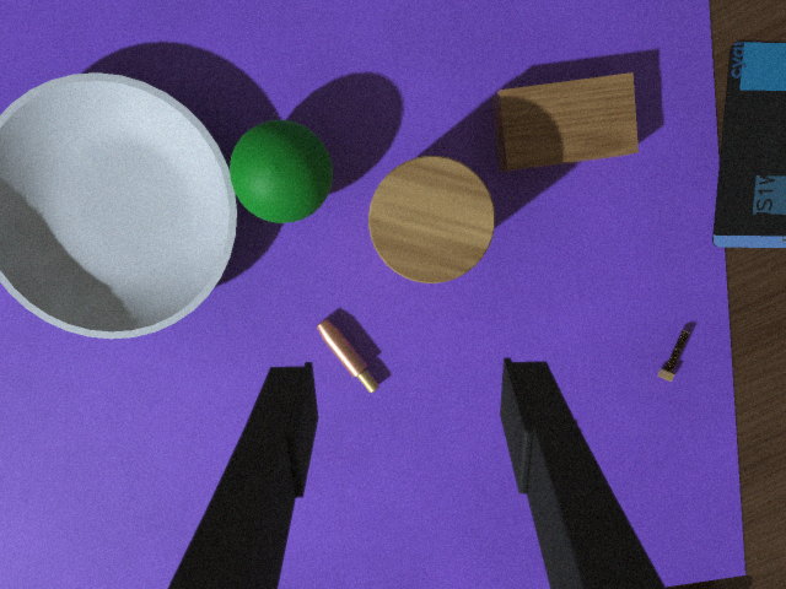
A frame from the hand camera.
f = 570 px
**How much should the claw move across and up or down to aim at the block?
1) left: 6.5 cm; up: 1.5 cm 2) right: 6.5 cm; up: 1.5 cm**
2

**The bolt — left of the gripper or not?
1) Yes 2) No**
2

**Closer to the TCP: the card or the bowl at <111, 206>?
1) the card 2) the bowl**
2

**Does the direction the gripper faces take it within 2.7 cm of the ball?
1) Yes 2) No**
2

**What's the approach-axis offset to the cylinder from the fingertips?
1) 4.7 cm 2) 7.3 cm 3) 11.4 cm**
3

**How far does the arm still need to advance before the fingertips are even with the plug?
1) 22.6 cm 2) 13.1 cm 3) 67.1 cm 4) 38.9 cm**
2

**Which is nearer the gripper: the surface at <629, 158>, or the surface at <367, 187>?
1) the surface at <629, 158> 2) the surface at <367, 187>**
2

